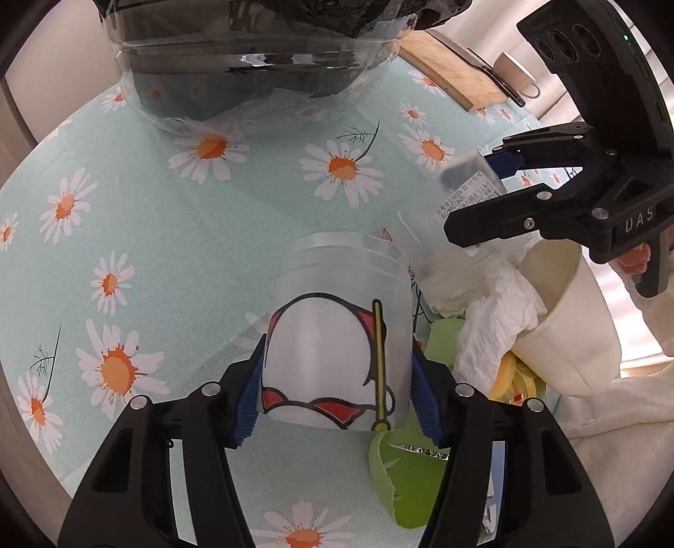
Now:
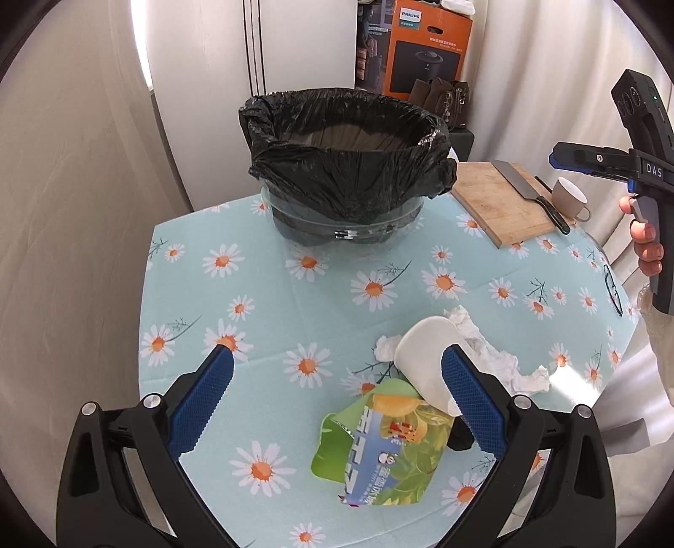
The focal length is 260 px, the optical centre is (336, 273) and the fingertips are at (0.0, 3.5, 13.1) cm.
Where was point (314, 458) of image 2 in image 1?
[393, 505]
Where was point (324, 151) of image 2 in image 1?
out of view
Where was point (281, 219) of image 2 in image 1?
[148, 69]
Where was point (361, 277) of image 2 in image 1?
[314, 152]
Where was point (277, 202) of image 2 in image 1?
[138, 31]
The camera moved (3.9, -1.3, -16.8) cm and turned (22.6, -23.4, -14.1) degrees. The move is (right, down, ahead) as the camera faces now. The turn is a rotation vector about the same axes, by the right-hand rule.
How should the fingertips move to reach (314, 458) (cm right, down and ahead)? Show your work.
Same point in image 1: (393, 505)
Lens distortion: too large to triangulate
Depth ≈ 19.3 cm
Right of the camera ≈ -2.0 cm
Down from the camera ≈ 16.8 cm
From the fingertips = (right, down, depth) - fingertips = (-2.0, 16.8, 19.3) - (0.0, 3.5, 13.1) = (-2.0, 13.3, 6.2) cm
Is that point where the fingertips would close? no
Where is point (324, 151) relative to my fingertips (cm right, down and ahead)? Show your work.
Same point in image 1: out of view, so can't triangulate
Depth ≈ 20.6 cm
Right of the camera ≈ -1.0 cm
Down from the camera ≈ -10.5 cm
From the fingertips = (right, down, depth) - fingertips = (-1.0, -10.5, 20.6) - (0.0, 3.5, 13.1) = (-1.0, -14.0, 7.5) cm
Is that point where the fingertips would close? no
